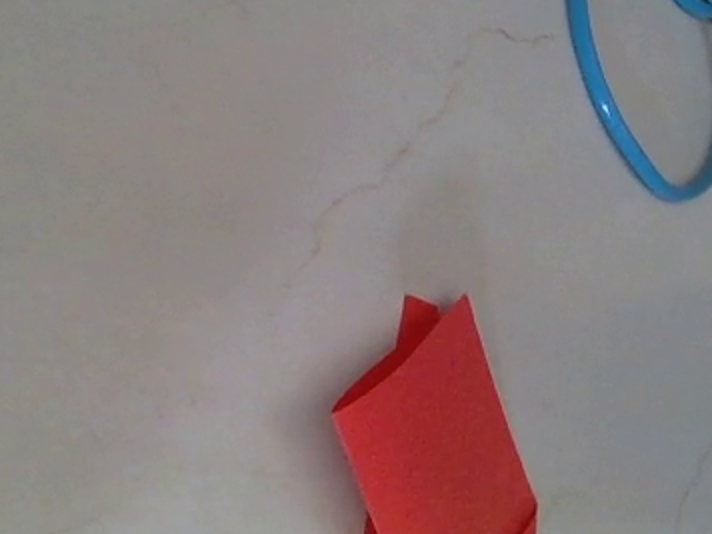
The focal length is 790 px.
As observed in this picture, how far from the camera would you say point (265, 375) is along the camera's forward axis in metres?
0.252

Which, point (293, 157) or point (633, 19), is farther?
point (633, 19)

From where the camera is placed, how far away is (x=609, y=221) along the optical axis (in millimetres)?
410

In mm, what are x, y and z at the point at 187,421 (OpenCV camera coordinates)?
(-51, 46, 230)

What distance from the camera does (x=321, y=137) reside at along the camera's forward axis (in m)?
0.285

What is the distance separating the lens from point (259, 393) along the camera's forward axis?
0.249 m

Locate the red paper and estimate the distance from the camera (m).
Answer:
(441, 455), 0.293 m

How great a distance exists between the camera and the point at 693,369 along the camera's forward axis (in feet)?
1.474

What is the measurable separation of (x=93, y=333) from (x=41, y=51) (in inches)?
3.15

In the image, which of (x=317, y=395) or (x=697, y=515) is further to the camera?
(x=697, y=515)

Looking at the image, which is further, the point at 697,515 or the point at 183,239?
the point at 697,515

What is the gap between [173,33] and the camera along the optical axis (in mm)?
250

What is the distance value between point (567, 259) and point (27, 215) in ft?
0.836

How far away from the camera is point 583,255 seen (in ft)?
1.279

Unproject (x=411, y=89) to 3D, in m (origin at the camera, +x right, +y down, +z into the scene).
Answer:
(0.021, -0.070, 0.322)

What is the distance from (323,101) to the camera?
28.9 centimetres

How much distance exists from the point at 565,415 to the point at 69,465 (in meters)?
0.233

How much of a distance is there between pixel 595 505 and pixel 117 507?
0.786 ft
